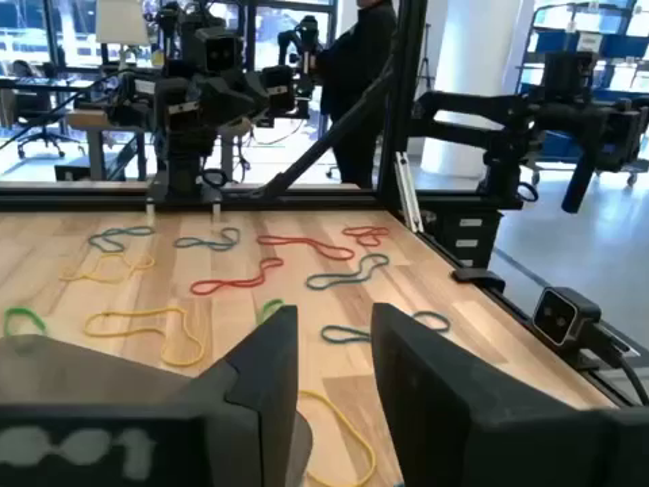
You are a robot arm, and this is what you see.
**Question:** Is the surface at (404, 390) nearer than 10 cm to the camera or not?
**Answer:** Yes

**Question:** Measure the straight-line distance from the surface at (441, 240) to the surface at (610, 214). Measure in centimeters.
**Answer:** 379.7 cm

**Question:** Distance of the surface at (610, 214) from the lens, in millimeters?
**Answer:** 3925 mm

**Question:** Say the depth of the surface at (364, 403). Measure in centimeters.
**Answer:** 34.0 cm

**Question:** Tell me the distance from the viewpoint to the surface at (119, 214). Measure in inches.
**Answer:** 27.2 in

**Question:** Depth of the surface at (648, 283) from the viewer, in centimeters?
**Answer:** 268.2 cm

